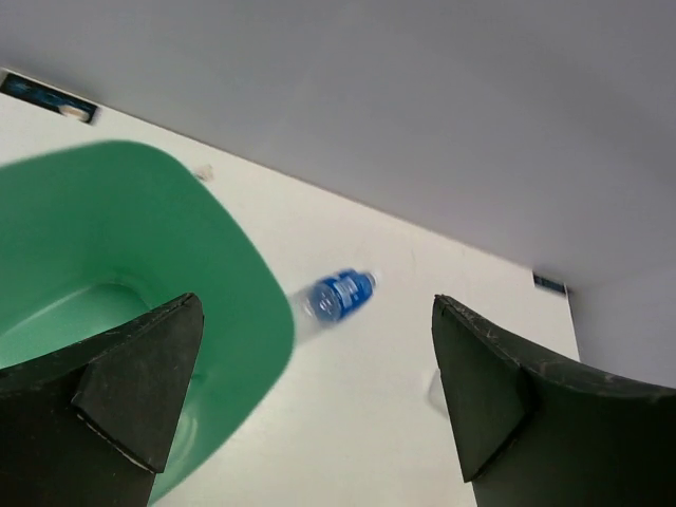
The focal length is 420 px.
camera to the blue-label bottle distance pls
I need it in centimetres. 56.1
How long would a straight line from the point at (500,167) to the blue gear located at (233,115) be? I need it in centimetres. Not in the image
